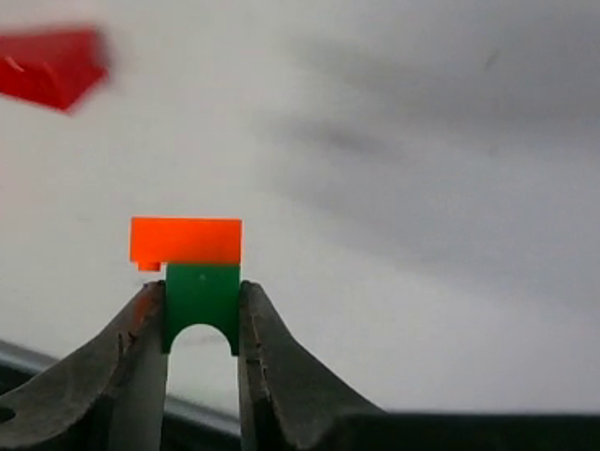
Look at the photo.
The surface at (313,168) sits 20.3 centimetres from the camera.
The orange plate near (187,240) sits 13.8 centimetres from the camera.
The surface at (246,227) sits 22.8 centimetres from the camera.
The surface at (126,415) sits 8.0 centimetres from the camera.
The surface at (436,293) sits 24.7 centimetres from the camera.
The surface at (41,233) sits 24.2 centimetres from the camera.
